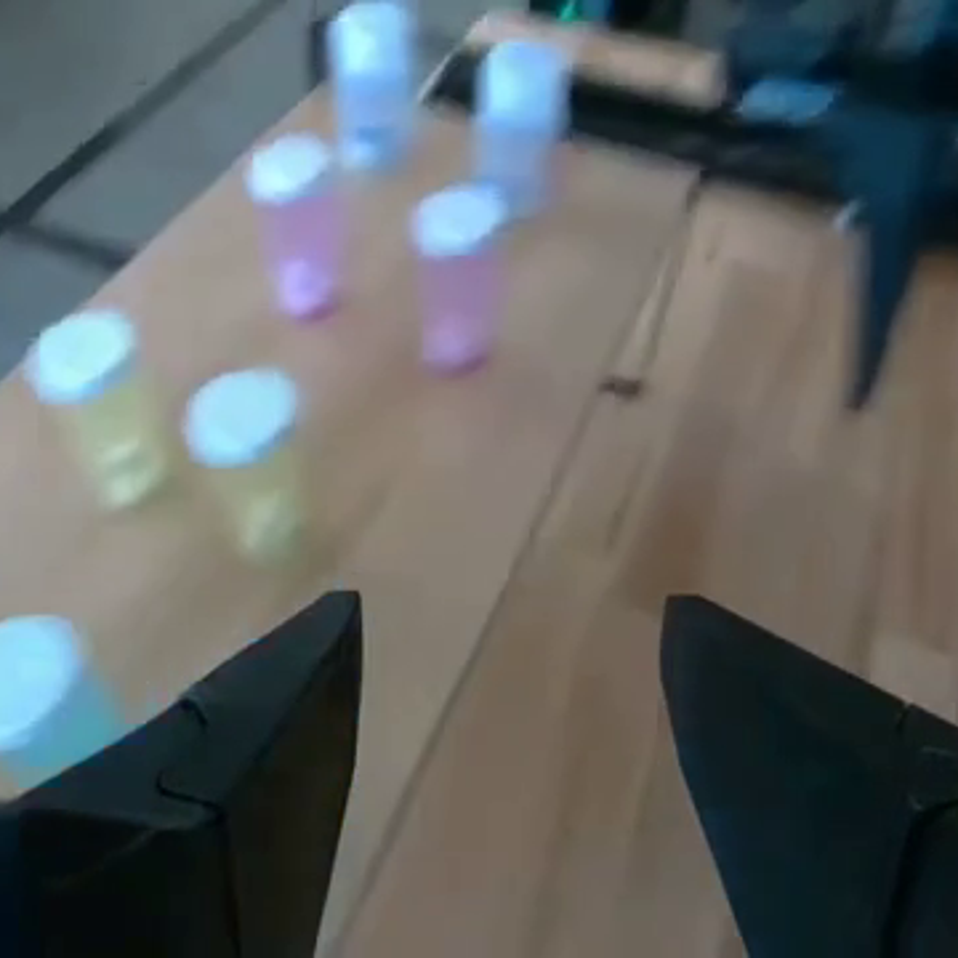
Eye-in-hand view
Operator: Which way and how far, on each of its three axes, should the hand travel to reach the pink bottle at [453, 227]?
Robot: left by 1.0 cm, up by 3.9 cm, forward by 18.5 cm
Operator: how far the white cap at [240, 413] from gripper fingers
Robot: 13.1 cm
